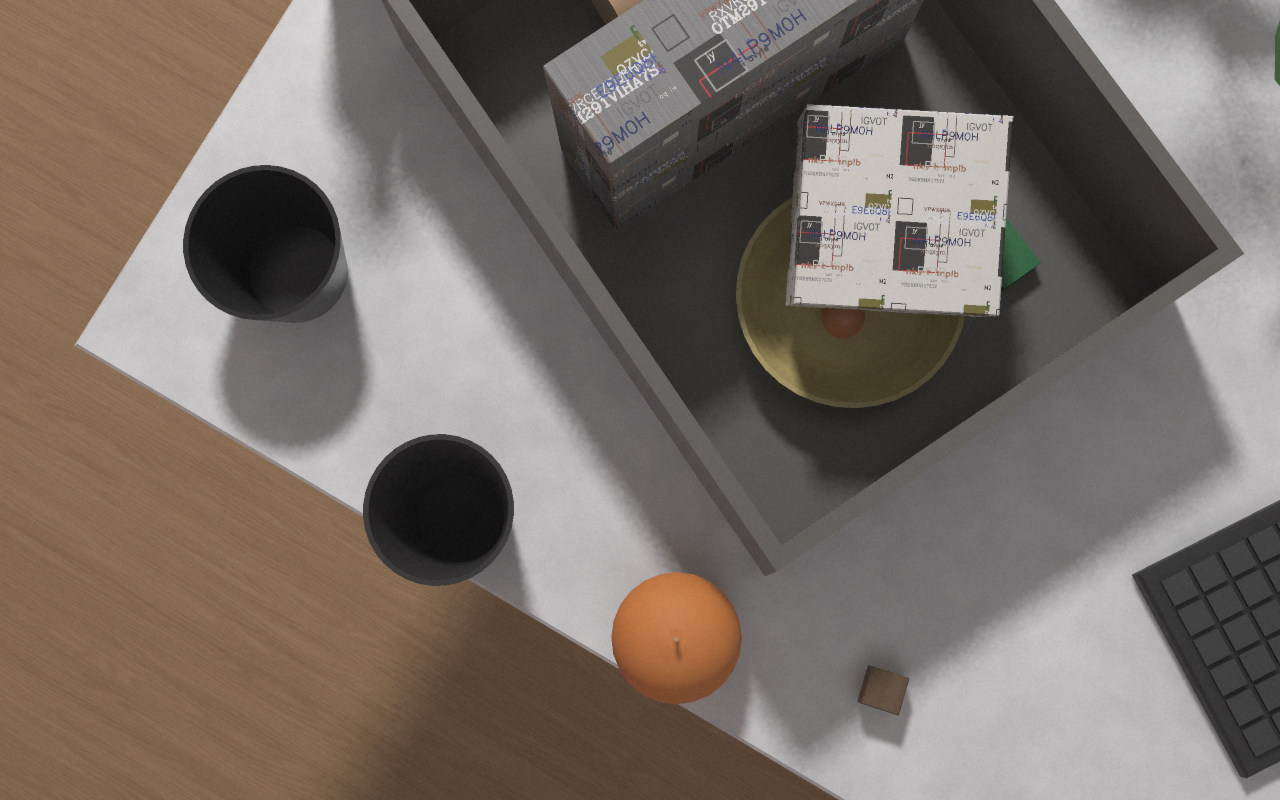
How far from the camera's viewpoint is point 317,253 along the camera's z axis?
957 mm

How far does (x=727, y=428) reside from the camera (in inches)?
36.89

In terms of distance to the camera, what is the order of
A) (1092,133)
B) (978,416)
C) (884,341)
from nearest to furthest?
(978,416)
(1092,133)
(884,341)

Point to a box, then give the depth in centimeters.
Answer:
(899, 211), 83.2 centimeters

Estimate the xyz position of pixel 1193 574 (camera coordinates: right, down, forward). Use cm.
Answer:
(32.2, 10.2, 90.5)

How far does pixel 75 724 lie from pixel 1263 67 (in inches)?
48.97

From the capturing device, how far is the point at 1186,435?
93.2 cm

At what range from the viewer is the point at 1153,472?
92.9 cm

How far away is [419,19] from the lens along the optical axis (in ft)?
2.801

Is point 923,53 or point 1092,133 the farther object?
point 923,53

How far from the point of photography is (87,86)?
1.649m

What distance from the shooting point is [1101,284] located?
3.091 ft

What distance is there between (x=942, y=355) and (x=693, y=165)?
18.4cm

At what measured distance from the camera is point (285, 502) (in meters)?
1.585

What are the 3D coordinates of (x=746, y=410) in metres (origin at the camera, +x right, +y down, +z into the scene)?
(0.064, 0.006, 0.938)

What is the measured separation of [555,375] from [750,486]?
0.136 metres

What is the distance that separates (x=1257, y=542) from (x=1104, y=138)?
0.828 feet

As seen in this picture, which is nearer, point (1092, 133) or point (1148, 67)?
point (1092, 133)
